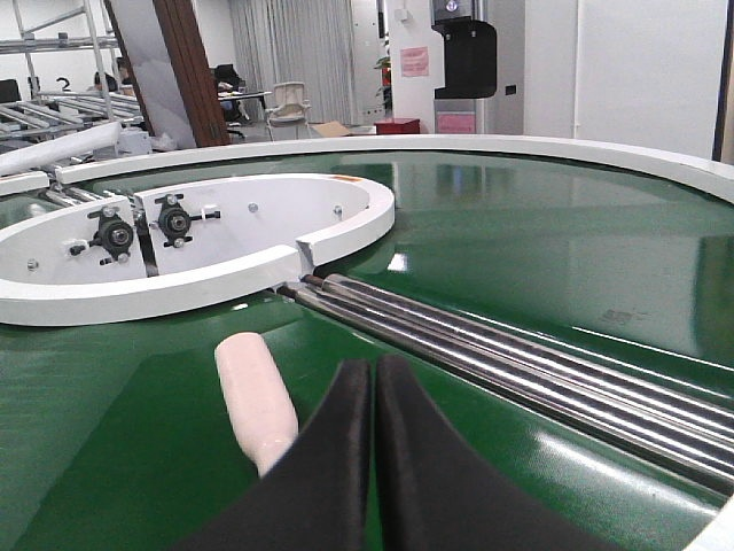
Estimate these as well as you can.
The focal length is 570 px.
What is the depth separation between point (674,487) and point (188,208), the farther of the two? Measure in centimetres. A rough figure will do. -> 81 cm
Estimate how far from the lens point (330,200) is. Measure in centimetres. A rough figure will do. -> 110 cm
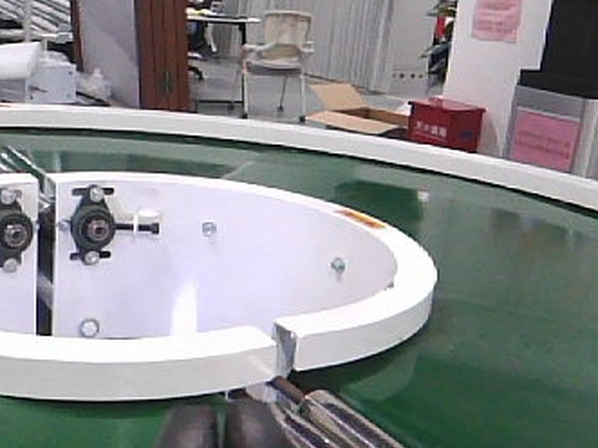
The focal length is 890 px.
What is the depth separation between point (450,338) and point (158,228), the farther of the two? Measure in centimetres. A rough figure will do. -> 33 cm
Estimate how far from the lens point (512,438) is. Measure in centimetres. A rough figure will do. -> 69 cm
